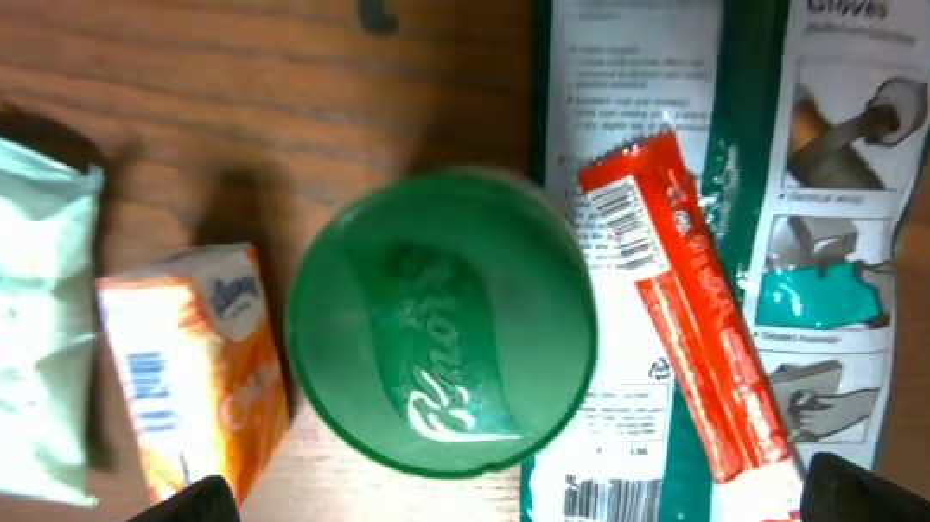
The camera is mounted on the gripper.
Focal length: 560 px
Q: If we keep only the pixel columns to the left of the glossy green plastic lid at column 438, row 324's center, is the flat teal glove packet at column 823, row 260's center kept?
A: No
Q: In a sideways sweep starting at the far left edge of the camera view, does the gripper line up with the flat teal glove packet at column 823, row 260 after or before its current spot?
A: After
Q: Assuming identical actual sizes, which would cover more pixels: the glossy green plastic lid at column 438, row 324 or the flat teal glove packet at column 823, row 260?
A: The glossy green plastic lid
